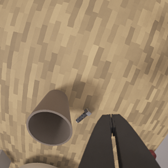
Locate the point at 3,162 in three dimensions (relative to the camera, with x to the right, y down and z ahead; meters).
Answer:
(-0.250, 0.230, 0.281)

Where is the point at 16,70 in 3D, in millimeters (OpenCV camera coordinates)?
(-130, -26, 221)

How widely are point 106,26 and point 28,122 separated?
19.6 cm

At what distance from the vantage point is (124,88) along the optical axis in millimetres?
246

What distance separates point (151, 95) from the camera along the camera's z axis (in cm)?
25.7

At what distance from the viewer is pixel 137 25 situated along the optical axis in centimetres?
20.3

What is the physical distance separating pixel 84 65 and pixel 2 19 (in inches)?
7.29

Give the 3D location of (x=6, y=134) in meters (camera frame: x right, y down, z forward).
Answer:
(-0.207, 0.129, 0.275)

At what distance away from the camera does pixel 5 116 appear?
0.256 m

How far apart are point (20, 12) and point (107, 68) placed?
193mm

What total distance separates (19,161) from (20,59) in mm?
318

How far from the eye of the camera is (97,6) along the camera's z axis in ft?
0.623

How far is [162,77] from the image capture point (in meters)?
0.243

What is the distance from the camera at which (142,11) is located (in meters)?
0.193

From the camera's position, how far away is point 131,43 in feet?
0.706

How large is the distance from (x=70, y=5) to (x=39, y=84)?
0.506ft

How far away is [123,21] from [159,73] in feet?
0.446

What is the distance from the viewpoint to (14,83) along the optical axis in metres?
0.230
